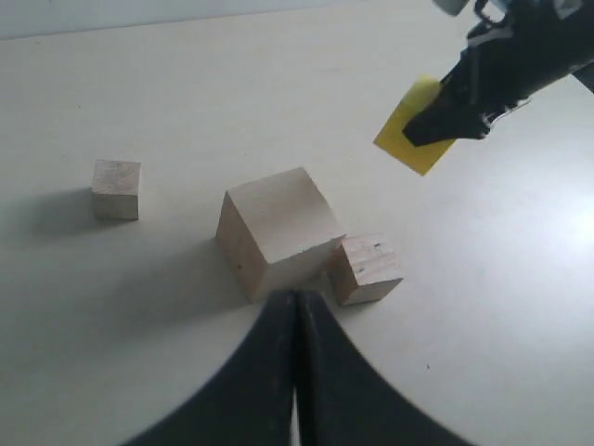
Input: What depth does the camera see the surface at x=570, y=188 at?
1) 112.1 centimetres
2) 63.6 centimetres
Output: 2
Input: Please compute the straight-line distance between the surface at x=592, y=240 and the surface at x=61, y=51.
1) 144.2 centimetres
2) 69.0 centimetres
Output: 2
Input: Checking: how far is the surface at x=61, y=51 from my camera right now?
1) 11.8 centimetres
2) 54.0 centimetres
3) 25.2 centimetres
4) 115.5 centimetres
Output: 2
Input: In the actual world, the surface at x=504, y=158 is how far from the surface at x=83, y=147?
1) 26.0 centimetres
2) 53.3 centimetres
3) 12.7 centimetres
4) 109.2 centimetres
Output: 2
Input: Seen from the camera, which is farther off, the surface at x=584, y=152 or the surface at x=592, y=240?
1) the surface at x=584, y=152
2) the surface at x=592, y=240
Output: 1
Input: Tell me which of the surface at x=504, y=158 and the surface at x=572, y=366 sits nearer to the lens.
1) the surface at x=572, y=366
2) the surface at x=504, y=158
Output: 1
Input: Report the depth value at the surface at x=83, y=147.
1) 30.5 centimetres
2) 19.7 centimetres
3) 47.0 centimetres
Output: 3
